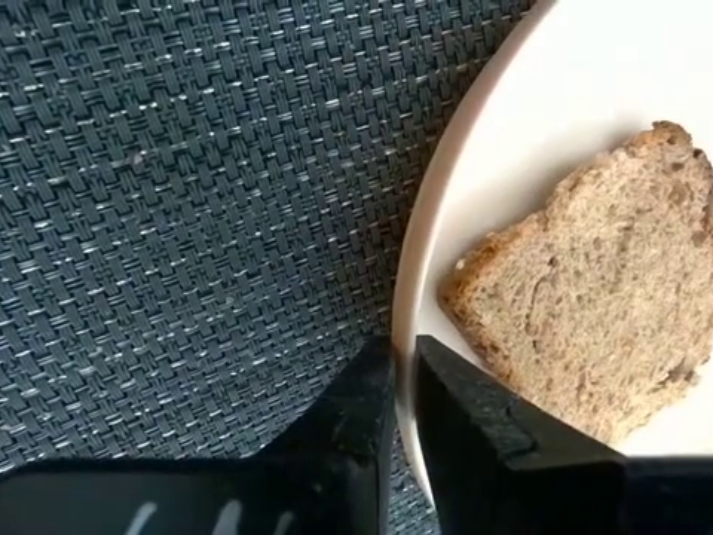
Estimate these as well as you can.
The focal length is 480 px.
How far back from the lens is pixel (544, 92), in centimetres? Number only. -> 10.8
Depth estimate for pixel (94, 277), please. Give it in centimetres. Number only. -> 9.2
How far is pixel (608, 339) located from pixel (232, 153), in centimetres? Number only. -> 10.9
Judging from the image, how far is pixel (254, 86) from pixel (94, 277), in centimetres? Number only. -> 4.8
